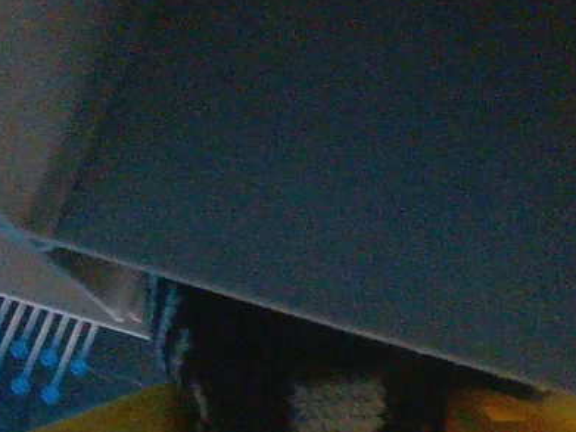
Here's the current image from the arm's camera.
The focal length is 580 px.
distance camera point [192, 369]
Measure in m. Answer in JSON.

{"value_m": 0.082}

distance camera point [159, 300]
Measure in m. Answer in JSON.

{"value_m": 0.089}

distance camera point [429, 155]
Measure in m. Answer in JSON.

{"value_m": 0.074}

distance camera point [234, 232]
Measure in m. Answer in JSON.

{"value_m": 0.067}

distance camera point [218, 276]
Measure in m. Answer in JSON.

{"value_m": 0.065}

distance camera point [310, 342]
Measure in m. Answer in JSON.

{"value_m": 0.083}

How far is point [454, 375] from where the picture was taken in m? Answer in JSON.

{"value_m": 0.086}

